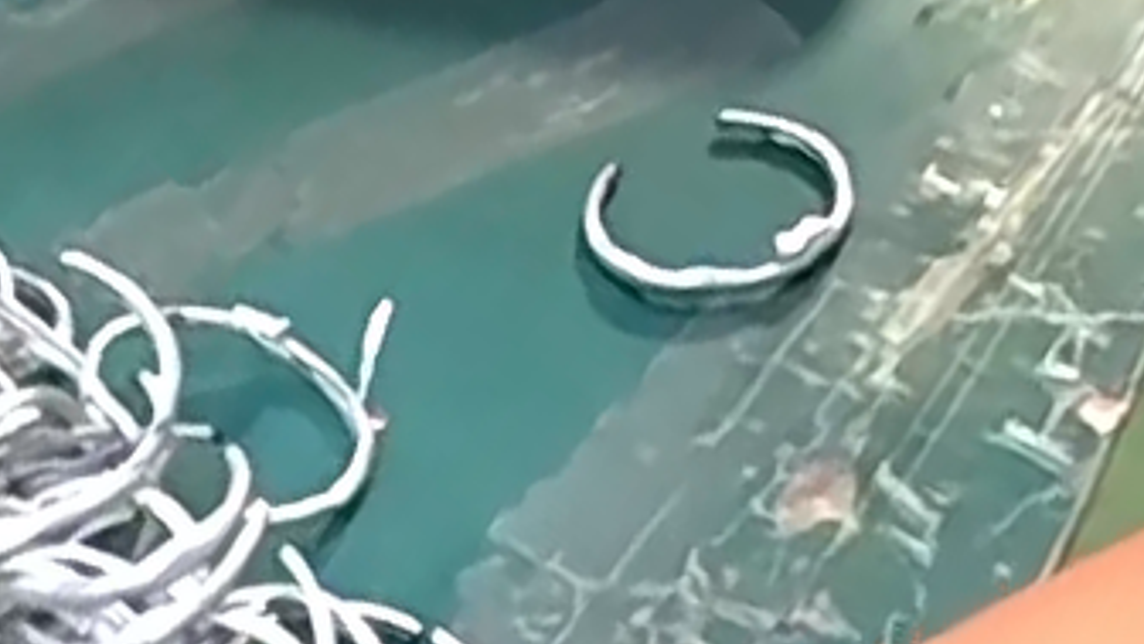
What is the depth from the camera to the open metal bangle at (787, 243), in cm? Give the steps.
Opposite edges: (581, 206), (855, 206)
True size parallel to the image plane: about 6.7 cm
Apparent size = 855 - 581 = 274 px
Focal length: about 1910 px
Depth = focal length * true size / apparent size = 1910 * 6.7 / 274 = 46.7 cm
